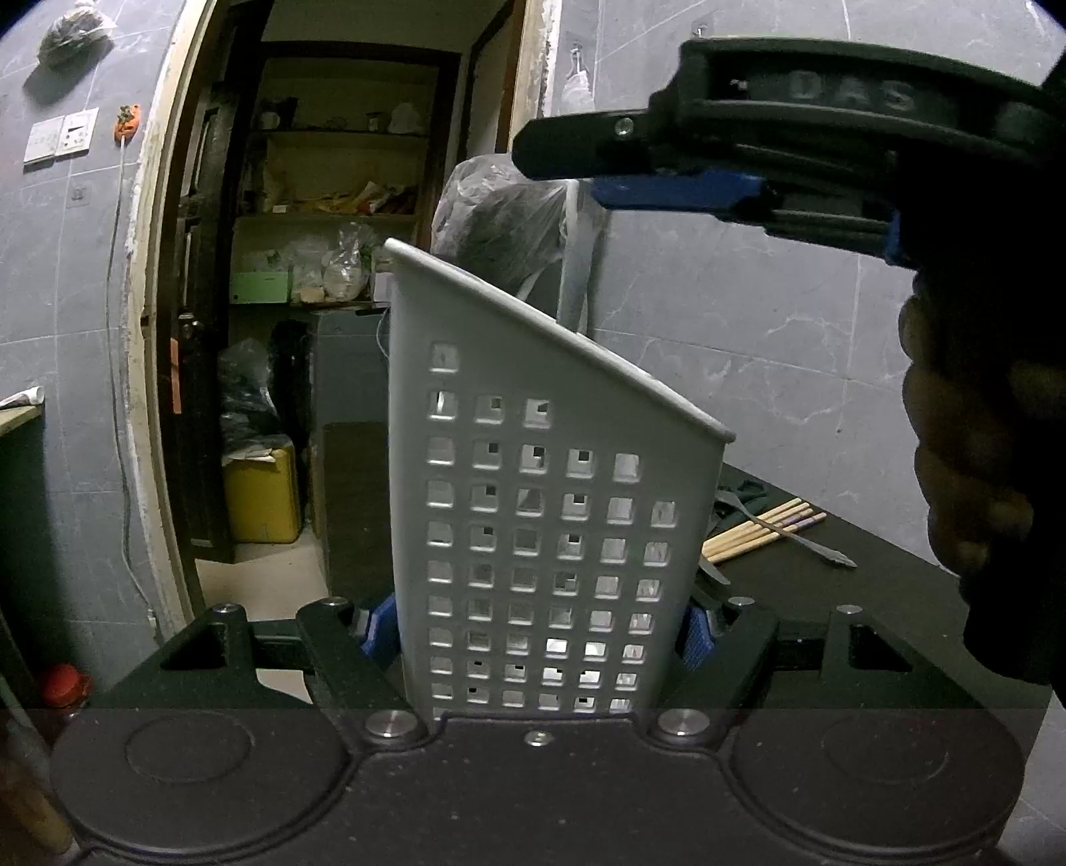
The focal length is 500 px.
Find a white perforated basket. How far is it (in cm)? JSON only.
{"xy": [553, 479], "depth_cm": 10.0}
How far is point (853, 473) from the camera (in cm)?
44.8
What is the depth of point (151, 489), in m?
0.735
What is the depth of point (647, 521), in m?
0.102
